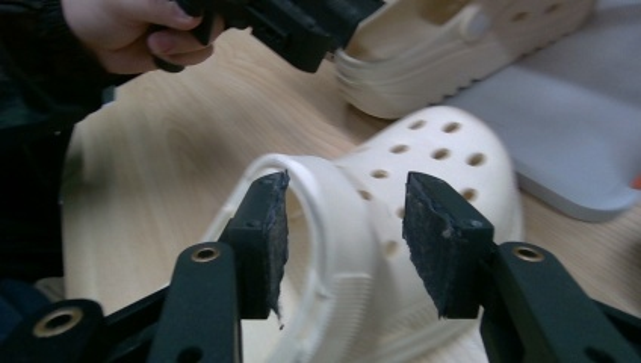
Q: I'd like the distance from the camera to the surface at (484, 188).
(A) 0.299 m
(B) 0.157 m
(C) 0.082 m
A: (B) 0.157 m
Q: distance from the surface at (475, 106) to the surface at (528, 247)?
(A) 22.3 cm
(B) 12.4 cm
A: (A) 22.3 cm
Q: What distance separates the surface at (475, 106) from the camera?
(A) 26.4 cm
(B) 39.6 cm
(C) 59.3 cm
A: (A) 26.4 cm
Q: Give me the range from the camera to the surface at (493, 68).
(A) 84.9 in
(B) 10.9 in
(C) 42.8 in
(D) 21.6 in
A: (B) 10.9 in
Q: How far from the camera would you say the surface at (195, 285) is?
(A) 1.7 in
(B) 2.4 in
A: (B) 2.4 in
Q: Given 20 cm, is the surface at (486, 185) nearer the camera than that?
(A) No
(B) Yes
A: (B) Yes
